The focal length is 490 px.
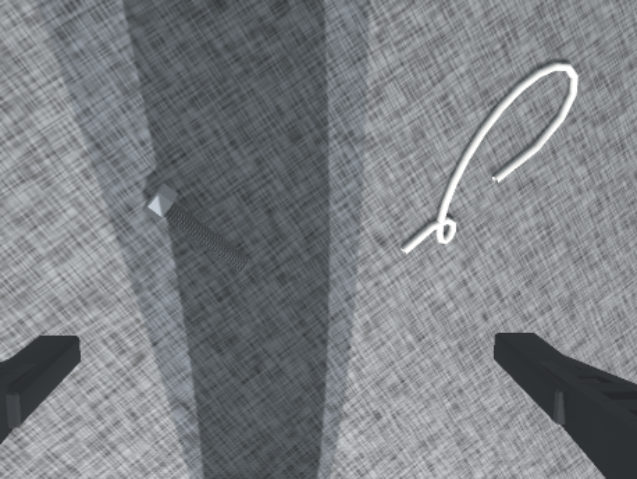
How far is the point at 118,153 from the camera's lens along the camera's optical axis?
0.809 feet

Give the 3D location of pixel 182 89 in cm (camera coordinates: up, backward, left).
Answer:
(7.8, -24.8, 7.0)

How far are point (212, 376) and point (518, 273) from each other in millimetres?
211

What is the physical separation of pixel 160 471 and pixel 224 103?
21.9cm

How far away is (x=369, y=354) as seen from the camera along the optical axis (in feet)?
1.06

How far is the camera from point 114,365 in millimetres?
275

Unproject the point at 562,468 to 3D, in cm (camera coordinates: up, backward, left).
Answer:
(-17.3, -40.3, -18.5)

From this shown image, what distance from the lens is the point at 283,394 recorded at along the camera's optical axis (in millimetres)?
312

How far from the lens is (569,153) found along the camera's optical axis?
0.33m

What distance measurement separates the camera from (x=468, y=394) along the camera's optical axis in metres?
0.36

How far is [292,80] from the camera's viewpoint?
0.867 ft

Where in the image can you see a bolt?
(192, 226)

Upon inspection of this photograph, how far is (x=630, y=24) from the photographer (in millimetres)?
321
